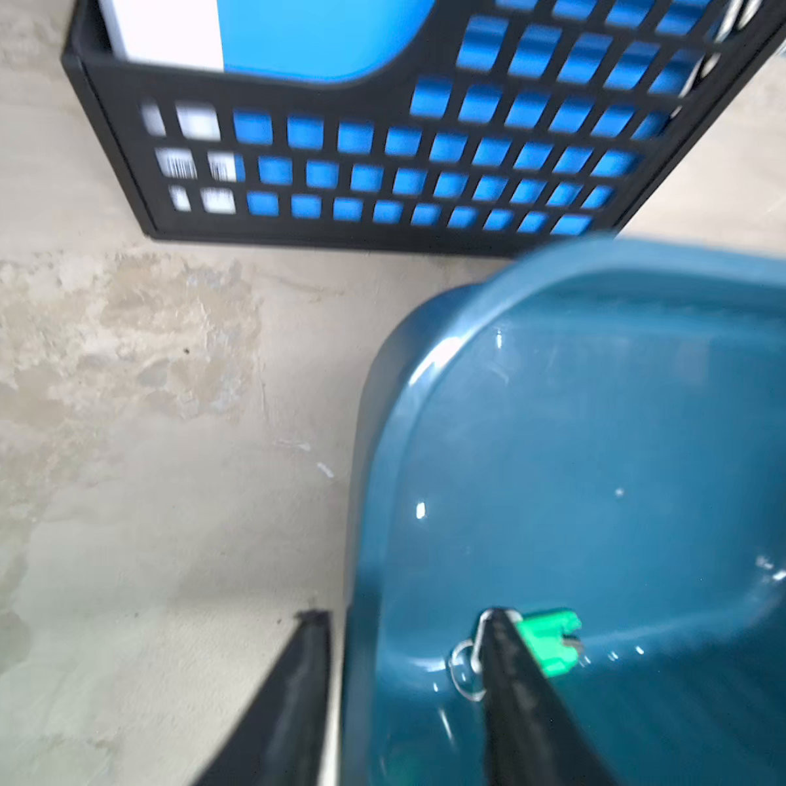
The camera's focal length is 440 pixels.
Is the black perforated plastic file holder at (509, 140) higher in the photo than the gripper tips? yes
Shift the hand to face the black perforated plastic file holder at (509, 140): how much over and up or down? right 4.4 cm / up 8.9 cm
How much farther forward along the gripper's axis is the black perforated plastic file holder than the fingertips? 15.3 cm
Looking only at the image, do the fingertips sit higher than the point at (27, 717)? yes
